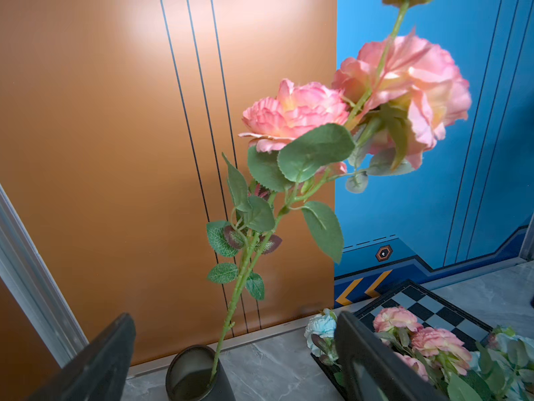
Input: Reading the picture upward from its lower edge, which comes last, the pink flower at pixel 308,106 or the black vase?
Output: the pink flower
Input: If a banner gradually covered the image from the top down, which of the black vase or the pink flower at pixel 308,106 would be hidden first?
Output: the pink flower
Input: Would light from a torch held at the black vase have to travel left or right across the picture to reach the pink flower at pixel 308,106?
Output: right
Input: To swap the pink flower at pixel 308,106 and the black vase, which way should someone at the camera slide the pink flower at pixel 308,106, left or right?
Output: left
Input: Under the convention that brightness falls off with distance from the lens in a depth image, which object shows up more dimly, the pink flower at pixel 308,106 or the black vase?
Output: the black vase
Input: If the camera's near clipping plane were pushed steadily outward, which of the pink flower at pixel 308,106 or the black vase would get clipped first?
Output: the pink flower
